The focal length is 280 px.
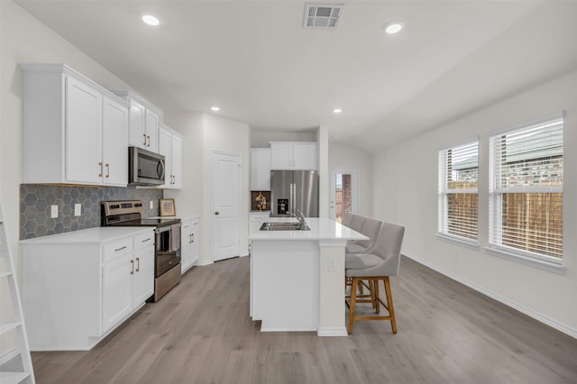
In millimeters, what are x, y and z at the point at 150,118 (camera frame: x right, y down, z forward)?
(-1764, -937, 3592)

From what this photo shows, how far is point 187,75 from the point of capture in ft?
11.1

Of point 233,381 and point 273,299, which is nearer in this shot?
point 233,381

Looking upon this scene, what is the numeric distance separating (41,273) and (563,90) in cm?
475

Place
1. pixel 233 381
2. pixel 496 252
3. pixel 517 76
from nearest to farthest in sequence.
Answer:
pixel 233 381 → pixel 517 76 → pixel 496 252

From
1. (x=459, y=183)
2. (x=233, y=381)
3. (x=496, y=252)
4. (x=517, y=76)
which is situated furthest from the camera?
(x=459, y=183)

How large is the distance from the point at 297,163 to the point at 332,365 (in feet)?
14.3

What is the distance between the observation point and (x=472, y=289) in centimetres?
368

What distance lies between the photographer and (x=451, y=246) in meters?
4.25

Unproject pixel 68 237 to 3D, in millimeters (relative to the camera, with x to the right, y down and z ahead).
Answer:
(-1838, 380, 2350)

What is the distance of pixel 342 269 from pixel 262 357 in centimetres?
97

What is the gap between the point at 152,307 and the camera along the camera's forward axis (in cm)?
309

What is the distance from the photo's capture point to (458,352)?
2232 millimetres

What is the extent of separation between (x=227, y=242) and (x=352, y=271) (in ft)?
10.7

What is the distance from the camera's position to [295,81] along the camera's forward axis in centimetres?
354

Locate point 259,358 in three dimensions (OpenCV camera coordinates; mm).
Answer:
(-223, 1267, 2146)

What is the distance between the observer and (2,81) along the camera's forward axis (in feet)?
6.69

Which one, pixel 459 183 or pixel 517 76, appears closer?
pixel 517 76

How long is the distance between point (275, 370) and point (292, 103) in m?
3.56

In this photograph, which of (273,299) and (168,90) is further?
(168,90)

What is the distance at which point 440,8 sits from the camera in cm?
209

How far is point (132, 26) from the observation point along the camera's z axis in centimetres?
238

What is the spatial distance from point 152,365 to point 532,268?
11.9 ft
